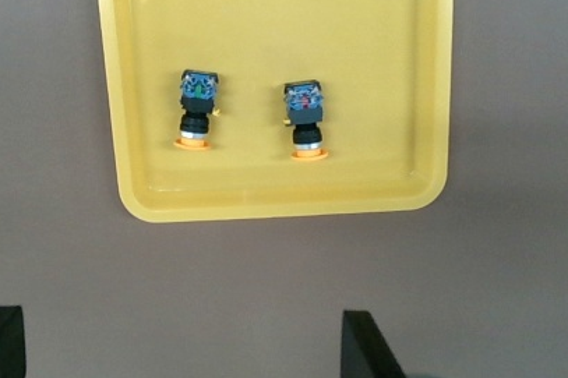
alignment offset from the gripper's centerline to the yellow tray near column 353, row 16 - 14.2 centimeters to the right, 12.5 centimeters up.
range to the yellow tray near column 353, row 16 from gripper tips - 43.2 centimeters.
